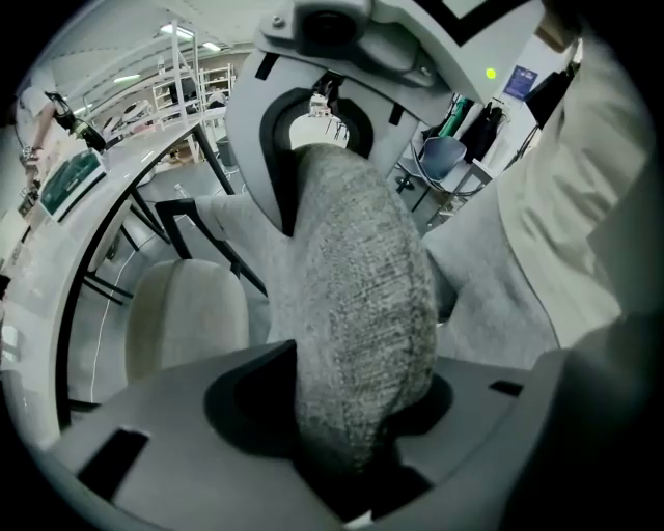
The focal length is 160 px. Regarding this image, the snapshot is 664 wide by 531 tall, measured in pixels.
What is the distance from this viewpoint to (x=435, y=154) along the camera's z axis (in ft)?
3.914

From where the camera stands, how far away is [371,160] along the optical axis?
0.292 feet

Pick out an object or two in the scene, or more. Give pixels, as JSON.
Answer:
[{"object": "grey woven backrest", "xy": [359, 311]}, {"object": "cream seat", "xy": [187, 316]}]
